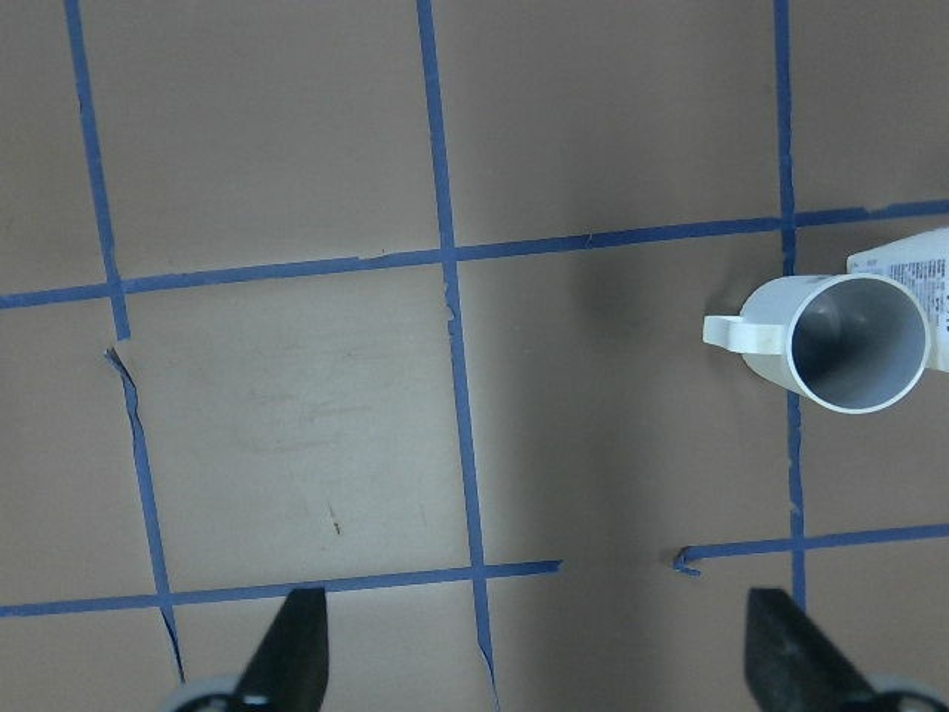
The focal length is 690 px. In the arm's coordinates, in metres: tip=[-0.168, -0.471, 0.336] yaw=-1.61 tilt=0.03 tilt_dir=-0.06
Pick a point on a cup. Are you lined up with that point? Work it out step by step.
Cup: at (841, 340)
Going straight down, the gripper lands at: (499, 397)
Offset right in the picture ≈ 0.241 m
Offset up in the picture ≈ 0.036 m
Picture right, in the arm's axes = (cos(yaw), sin(yaw)) = (cos(-1.61), sin(-1.61)) = (-0.039, -0.999)
Picture up, in the arm's axes = (-sin(yaw), cos(yaw)) = (0.999, -0.039)
Move = offset right × picture right + offset up × picture up = 0.241 × (-0.039, -0.999) + 0.036 × (0.999, -0.039) = (0.027, -0.242) m
New position = tip + move = (-0.168, -0.471) + (0.027, -0.242) = (-0.141, -0.713) m
Length of the move = √(0.027² + (-0.242)²) = 0.244 m
Lined up (within 0.02 m)? 0.244 ≥ 0.02, so no
